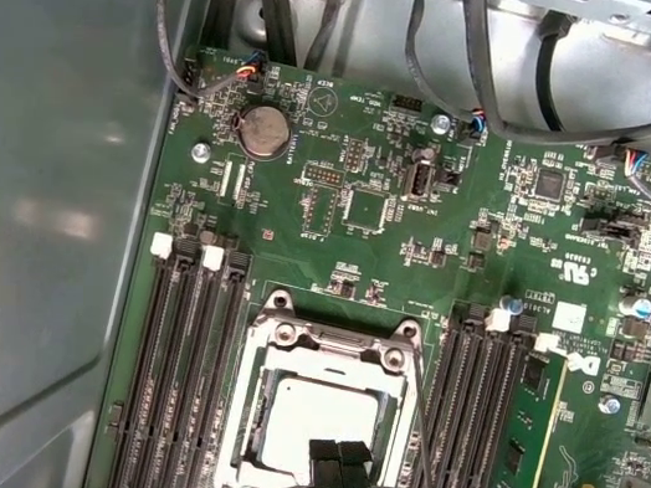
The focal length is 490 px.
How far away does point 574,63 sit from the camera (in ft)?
0.741

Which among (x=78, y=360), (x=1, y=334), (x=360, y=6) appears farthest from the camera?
(x=360, y=6)

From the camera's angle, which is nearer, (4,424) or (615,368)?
(4,424)

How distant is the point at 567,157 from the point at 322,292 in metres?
0.119

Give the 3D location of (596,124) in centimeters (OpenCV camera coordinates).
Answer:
(12.2, -5.4, 22.7)

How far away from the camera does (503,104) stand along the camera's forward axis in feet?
0.736

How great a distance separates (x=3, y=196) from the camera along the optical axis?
0.342 ft

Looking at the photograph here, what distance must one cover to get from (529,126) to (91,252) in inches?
7.48

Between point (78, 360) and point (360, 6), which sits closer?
point (78, 360)

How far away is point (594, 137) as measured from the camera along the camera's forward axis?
0.207m

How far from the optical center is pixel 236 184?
20.4 centimetres

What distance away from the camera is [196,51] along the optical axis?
20.3 cm

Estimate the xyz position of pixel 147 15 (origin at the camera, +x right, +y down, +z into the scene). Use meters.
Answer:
(-0.060, -0.076, 0.161)

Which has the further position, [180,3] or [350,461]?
[180,3]

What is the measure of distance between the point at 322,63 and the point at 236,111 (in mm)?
47

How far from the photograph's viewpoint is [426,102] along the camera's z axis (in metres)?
0.208

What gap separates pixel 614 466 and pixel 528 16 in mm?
202

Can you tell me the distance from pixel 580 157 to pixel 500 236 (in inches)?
1.92

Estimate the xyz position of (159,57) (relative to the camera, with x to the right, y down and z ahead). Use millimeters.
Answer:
(-62, -70, 182)

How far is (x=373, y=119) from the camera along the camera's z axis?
0.208 m

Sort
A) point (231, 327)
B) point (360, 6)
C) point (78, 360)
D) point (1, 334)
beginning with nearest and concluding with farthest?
1. point (1, 334)
2. point (78, 360)
3. point (231, 327)
4. point (360, 6)

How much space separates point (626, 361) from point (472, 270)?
79 mm

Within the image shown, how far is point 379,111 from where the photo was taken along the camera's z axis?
0.208 m
